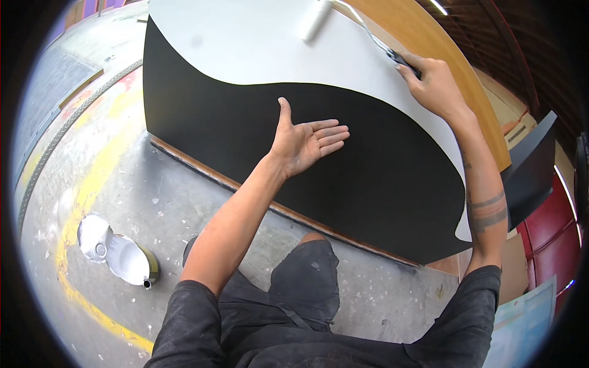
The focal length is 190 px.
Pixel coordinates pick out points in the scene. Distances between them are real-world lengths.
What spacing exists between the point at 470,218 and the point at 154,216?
988 mm

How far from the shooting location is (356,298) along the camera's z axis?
0.869m

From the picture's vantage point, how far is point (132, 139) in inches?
25.82

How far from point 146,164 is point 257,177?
74.5cm

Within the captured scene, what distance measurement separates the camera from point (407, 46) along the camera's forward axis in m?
0.269

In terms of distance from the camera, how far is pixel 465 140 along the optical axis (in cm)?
19.4

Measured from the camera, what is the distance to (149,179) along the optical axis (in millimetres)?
648

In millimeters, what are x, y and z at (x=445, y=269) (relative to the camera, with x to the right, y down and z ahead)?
(1603, 988, 1482)

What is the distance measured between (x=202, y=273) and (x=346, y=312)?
2.886ft

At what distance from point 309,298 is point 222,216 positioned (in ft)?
1.277

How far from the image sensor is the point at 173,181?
2.349ft

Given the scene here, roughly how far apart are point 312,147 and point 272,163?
9.4 centimetres

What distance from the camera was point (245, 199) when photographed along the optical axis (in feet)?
1.009

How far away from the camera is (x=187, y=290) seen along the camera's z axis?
8.20 inches

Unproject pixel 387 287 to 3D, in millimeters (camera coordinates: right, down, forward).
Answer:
(569, 710, 1018)

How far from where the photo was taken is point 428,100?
21.4 cm

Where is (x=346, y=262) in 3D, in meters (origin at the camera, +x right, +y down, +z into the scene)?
(0.250, 0.454, 0.969)

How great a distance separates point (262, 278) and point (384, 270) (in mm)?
810
